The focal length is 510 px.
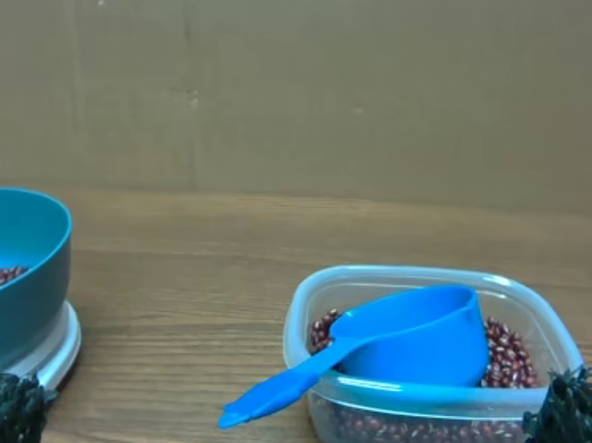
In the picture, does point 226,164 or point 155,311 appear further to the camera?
point 226,164

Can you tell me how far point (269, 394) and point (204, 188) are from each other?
0.447 meters

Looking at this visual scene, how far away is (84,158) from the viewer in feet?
2.106

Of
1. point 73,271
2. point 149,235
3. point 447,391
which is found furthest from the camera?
point 149,235

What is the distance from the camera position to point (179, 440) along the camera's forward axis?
1.006 ft

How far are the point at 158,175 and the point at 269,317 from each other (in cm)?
30.5

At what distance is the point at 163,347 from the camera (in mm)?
380

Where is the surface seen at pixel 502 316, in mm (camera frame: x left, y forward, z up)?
(-136, 337, -62)

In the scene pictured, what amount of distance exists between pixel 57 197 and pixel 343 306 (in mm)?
427

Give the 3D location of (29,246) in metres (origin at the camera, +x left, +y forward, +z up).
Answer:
(0.199, 0.380, -0.019)

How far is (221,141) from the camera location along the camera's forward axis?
61.6 centimetres

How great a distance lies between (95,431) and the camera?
31.1 centimetres

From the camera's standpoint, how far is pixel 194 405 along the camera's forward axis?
1.085 feet

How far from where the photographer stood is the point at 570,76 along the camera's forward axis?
1.794ft

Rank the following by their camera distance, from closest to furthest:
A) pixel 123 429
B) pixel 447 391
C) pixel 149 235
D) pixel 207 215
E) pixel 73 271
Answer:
pixel 447 391
pixel 123 429
pixel 73 271
pixel 149 235
pixel 207 215

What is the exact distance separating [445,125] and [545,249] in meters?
0.173

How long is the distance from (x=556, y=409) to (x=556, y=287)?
42.0 cm

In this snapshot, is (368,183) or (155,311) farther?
(368,183)

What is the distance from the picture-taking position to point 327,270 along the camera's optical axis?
34.0cm

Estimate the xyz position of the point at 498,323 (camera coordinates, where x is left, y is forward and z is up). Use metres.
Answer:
(-0.134, 0.339, -0.068)

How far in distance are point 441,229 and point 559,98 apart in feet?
0.635

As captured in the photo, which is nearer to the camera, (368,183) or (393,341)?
(393,341)

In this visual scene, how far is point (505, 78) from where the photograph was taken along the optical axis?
0.554m
